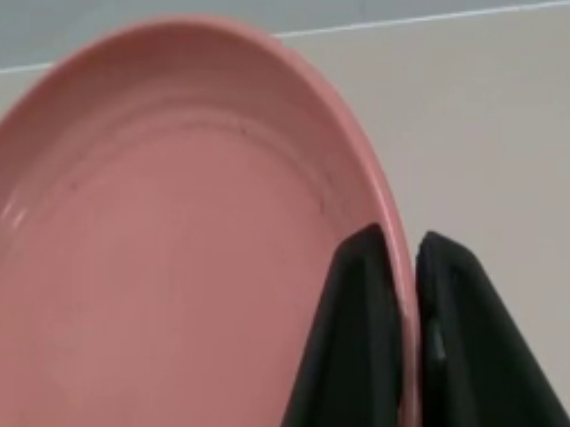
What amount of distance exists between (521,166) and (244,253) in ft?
1.41

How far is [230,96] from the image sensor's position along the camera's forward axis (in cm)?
15.5

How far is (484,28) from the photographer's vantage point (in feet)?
2.47

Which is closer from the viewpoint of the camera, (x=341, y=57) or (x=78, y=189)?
(x=78, y=189)

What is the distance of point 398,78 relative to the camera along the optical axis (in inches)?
28.47

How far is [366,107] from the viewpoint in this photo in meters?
0.69

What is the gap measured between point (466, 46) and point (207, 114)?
24.49 inches

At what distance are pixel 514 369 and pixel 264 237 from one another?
6.8 cm

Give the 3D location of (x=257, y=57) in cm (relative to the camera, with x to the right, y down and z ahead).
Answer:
(-0.5, -2.8, 14.0)

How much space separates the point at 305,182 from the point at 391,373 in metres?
0.06

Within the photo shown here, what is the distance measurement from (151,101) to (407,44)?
2.149 ft

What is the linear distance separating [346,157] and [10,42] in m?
1.11

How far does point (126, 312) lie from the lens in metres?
0.17

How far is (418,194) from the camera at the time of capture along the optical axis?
553 mm

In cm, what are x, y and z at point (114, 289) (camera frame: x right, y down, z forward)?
(-3.8, 1.8, 17.2)

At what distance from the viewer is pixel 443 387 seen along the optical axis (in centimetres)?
9.1

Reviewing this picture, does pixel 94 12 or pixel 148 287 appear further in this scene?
pixel 94 12

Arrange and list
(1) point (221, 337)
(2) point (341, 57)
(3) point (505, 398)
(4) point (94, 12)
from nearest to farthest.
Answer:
1. (3) point (505, 398)
2. (1) point (221, 337)
3. (2) point (341, 57)
4. (4) point (94, 12)

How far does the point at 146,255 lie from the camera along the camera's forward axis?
0.550 feet

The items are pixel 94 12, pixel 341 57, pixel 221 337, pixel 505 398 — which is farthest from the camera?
pixel 94 12

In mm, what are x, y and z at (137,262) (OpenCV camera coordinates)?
(-33, 11, 169)

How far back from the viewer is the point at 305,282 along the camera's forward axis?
0.14 metres
